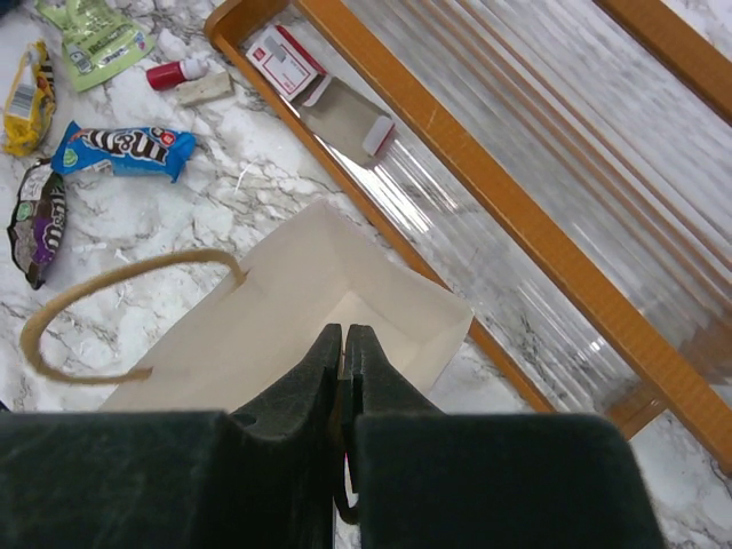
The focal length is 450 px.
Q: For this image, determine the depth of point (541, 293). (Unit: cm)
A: 37.8 cm
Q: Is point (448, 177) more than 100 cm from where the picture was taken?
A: Nope
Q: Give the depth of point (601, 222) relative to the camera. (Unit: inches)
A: 15.0 in
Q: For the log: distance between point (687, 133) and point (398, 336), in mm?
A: 310 mm
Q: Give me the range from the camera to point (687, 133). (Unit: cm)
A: 38.9 cm
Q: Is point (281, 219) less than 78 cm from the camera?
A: Yep
